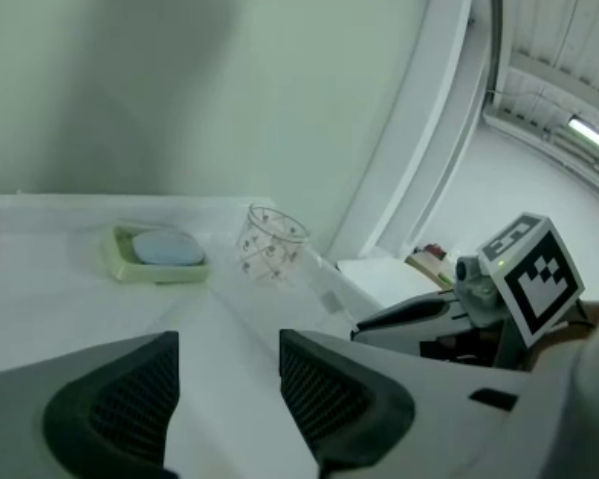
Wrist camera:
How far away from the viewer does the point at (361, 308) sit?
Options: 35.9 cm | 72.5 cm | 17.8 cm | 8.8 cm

35.9 cm

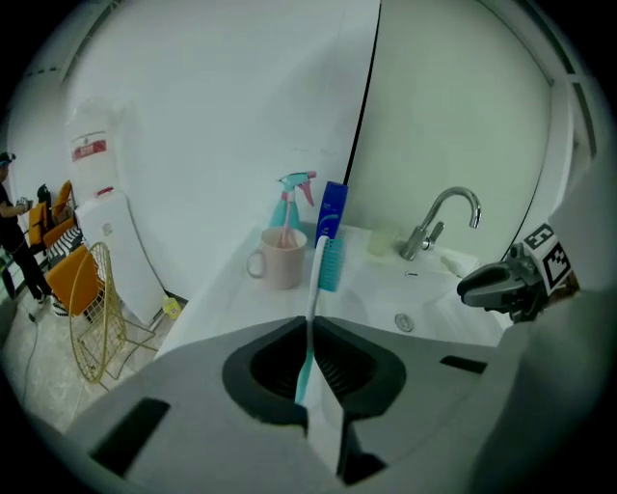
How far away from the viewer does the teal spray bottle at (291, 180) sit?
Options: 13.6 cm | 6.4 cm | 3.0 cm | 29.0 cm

29.0 cm

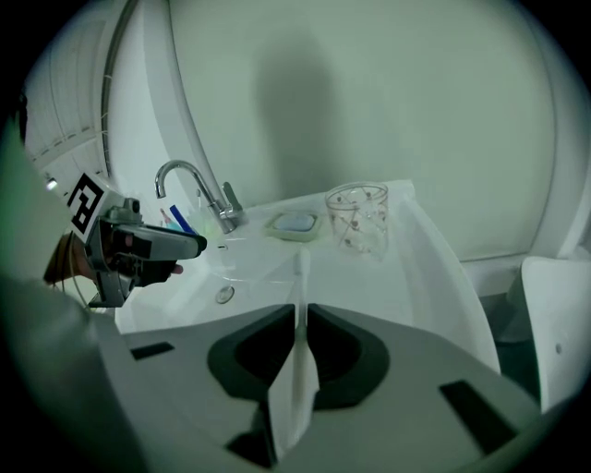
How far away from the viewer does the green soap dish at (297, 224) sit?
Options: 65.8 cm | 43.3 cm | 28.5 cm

28.5 cm

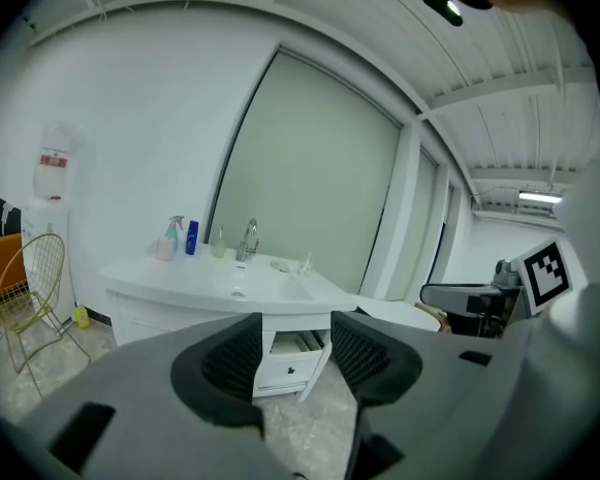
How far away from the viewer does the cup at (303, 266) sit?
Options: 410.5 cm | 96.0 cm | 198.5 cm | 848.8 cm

96.0 cm

